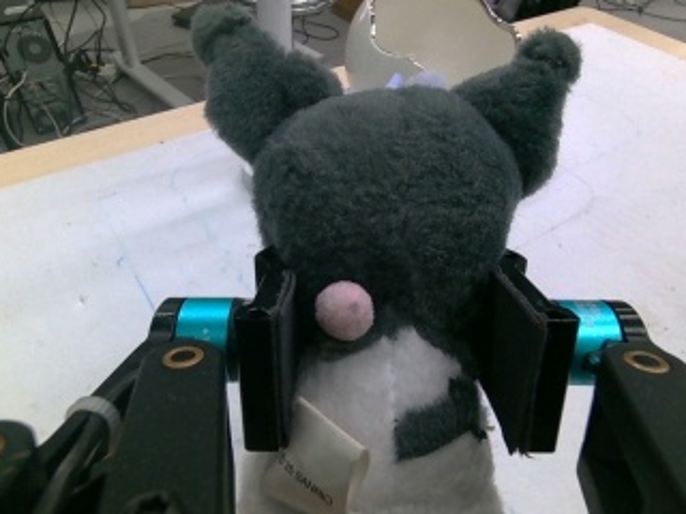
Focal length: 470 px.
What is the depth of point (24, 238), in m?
0.303
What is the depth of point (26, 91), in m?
1.355
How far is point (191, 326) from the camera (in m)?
0.081
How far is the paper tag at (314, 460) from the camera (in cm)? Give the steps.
Real size ~ 1.3 cm
Opposite edges: (289, 448), (360, 483)
Size in the image = sqrt((360 - 289)**2 + (483 - 448)**2) = 79 px
Depth = focal length * real size / size in the image = 470 * 1.3 / 79 = 7.7 cm
